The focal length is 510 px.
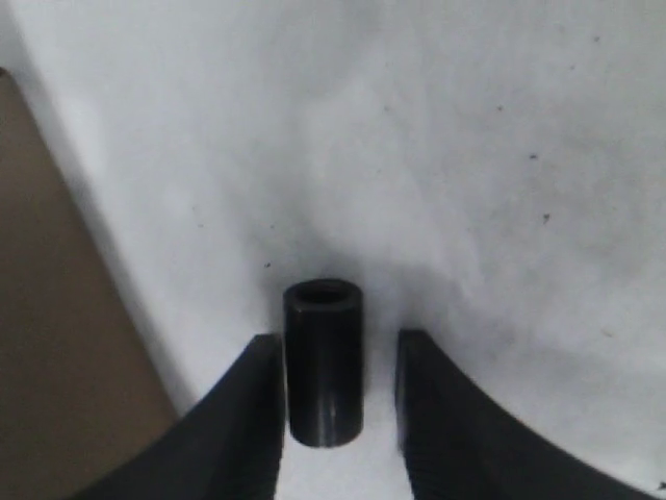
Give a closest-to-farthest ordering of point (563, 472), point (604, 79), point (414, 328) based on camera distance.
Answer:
1. point (563, 472)
2. point (604, 79)
3. point (414, 328)

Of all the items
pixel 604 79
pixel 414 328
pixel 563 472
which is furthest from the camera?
pixel 414 328

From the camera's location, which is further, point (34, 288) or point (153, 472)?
point (34, 288)

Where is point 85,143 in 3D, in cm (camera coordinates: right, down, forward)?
(-6.6, -2.2, 13.7)

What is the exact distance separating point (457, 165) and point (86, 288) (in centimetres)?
9.7

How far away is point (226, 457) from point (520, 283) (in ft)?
0.244

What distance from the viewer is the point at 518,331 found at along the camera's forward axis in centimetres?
11.8

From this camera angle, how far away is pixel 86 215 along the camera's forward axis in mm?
140

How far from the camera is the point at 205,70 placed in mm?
123

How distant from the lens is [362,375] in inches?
4.69

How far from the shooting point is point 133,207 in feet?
0.454

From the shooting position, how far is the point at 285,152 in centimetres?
12.3

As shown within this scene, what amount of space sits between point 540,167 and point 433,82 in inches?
1.13

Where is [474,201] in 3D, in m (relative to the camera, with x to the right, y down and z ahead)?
(0.031, -0.006, 0.113)

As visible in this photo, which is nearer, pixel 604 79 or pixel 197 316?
pixel 604 79

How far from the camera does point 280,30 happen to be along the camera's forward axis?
0.116 m

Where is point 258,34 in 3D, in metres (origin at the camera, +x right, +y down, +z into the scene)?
(-0.017, -0.044, 0.118)

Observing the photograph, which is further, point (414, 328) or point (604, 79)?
point (414, 328)

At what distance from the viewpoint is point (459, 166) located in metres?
0.112

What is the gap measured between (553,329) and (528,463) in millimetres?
54

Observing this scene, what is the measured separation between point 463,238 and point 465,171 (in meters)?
0.015

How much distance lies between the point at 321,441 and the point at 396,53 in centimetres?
8.7

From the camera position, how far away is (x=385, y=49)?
0.111 metres
